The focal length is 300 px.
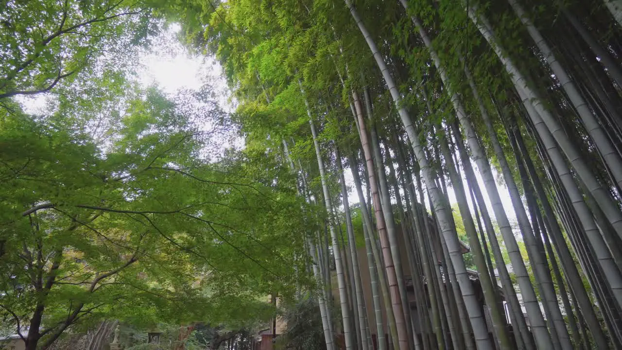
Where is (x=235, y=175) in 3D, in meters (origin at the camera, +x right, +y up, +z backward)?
(-0.95, -0.01, -3.80)

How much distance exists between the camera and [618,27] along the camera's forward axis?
246 cm

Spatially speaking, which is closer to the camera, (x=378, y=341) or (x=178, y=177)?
(x=178, y=177)

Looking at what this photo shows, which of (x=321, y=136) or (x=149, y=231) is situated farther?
(x=321, y=136)

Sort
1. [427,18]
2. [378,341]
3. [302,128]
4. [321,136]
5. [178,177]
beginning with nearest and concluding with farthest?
1. [427,18]
2. [178,177]
3. [378,341]
4. [321,136]
5. [302,128]

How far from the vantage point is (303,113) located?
18.1ft

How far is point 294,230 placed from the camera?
4.40 metres

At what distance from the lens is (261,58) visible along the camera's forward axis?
17.5 ft

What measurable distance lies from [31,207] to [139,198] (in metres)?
0.91

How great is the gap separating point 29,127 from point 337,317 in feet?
22.2

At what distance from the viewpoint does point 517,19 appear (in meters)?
2.15

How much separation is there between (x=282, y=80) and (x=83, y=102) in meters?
3.14

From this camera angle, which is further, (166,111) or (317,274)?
(317,274)

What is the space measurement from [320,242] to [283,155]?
7.22ft

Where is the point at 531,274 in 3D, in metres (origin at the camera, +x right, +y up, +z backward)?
(6.57, -2.96, -9.00)

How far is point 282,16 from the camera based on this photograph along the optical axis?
418cm

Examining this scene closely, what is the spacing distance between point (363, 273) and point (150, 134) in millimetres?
8063

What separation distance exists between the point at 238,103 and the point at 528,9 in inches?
262

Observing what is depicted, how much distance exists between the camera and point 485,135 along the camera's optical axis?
4227 millimetres

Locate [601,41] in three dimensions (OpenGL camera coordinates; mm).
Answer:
(2561, 1181, -2668)

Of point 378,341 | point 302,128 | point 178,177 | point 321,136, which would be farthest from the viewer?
point 302,128

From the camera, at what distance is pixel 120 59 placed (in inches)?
148

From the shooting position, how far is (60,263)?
14.8 feet
